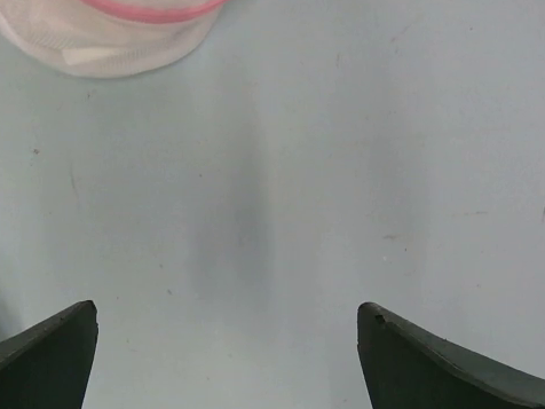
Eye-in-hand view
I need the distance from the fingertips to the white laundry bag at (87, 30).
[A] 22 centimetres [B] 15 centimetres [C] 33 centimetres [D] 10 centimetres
[A]
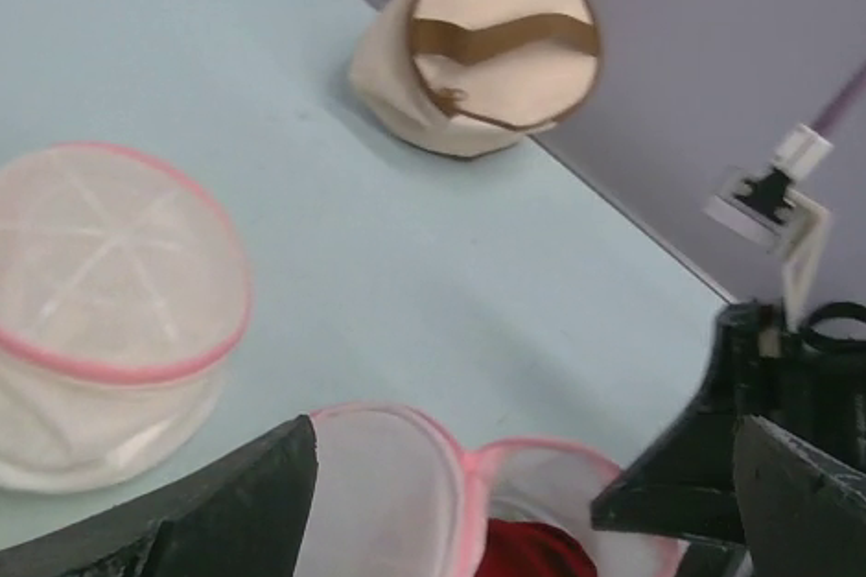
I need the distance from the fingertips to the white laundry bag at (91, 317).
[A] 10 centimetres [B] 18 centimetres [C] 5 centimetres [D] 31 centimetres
[D]
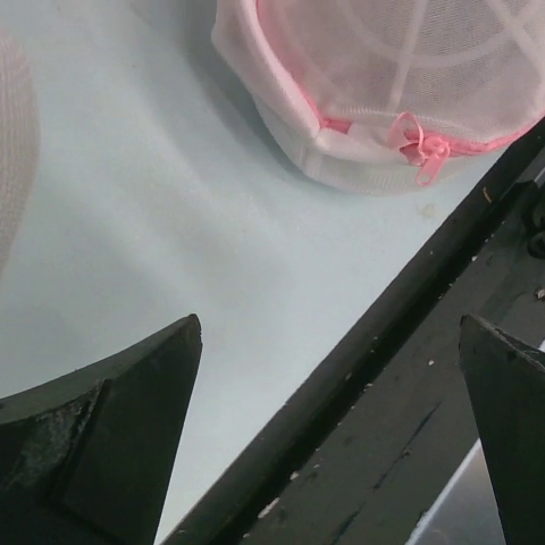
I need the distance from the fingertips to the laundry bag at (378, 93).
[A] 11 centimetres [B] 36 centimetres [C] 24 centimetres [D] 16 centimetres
[A]
